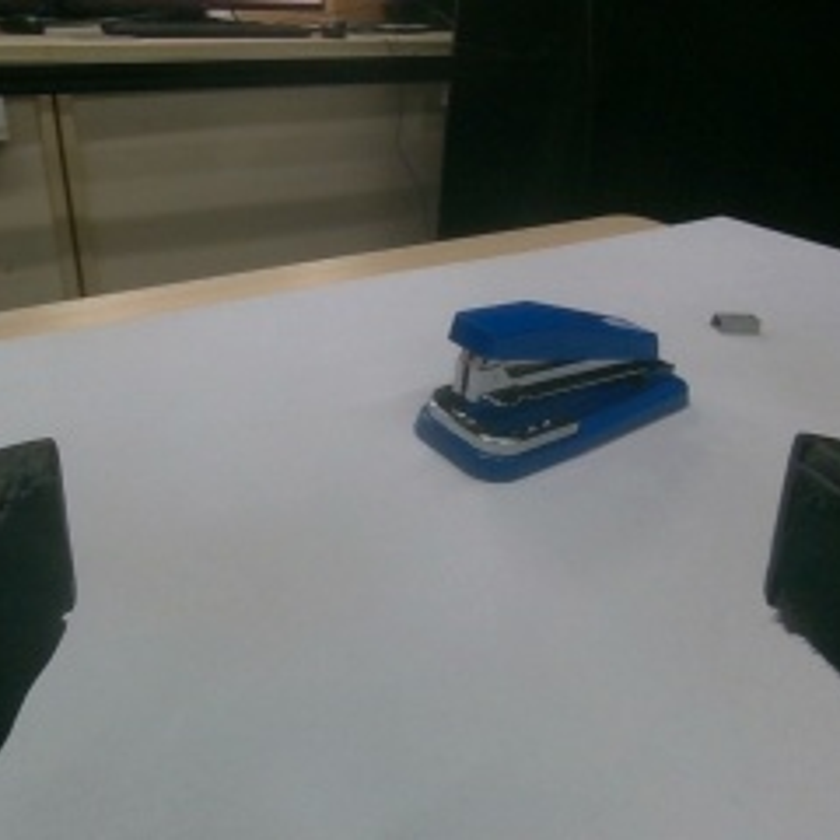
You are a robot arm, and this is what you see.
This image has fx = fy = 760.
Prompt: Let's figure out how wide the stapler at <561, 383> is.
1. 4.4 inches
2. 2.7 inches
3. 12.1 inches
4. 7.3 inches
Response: 2.

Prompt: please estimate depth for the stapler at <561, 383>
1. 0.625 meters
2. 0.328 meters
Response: 2.

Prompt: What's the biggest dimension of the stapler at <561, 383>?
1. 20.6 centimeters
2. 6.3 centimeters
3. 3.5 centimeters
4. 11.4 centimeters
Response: 4.

